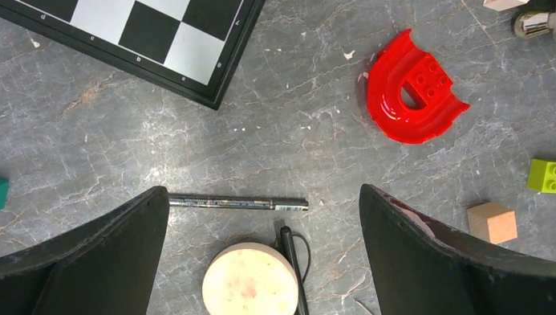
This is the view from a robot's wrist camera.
Prompt: Work out how far the surface at (145, 17) is from the camera's viewpoint. (in cm)
Response: 24.9 centimetres

Prompt: Could you estimate how far the surface at (555, 63) is from the camera? (in cm)
Response: 35.6 centimetres

Prompt: please estimate depth for the surface at (295, 43)
(in cm)
Response: 30.8 centimetres

Prompt: Work out how much farther the surface at (406, 150) lies from the camera than the surface at (97, 228) does. (in cm)
Response: 25.1 centimetres

Prompt: How far is it from the surface at (436, 175) over to the surface at (406, 150)? (in cm)
Response: 4.4 centimetres

